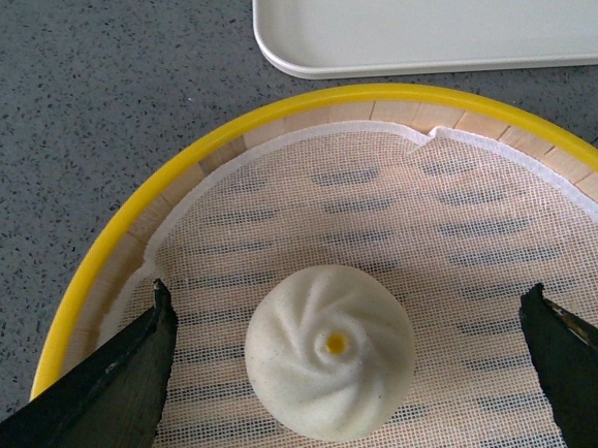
Of point column 527, row 191 and point column 120, row 410, nearest the camera position is point column 120, row 410.
From where the picture was taken, point column 148, row 153 is about 21.7 centimetres away.
The distance between the lens and point column 409, row 150 is 17.6 centimetres.
Point column 120, row 410 and point column 432, row 123 sit about 14.5 centimetres from each other.
Along the camera's viewing axis, point column 368, row 55 is 23.1 centimetres out.
Between point column 432, row 123 and point column 229, row 63, the one that comes first in depth is point column 432, row 123.
The real-world distance between point column 229, row 63 and point column 148, row 153 is approximately 6.9 centimetres.
The distance separating point column 527, row 191 and point column 368, row 55 is roughly 11.7 centimetres.
